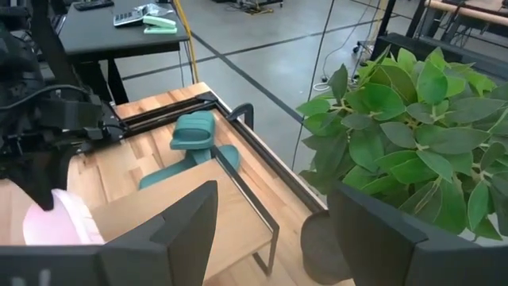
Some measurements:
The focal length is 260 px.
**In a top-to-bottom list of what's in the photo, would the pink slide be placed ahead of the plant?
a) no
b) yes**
a

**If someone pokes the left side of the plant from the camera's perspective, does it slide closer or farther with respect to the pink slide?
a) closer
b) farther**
b

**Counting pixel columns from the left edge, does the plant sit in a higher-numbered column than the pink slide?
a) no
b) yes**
b

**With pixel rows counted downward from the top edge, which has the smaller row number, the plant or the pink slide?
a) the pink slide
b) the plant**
b

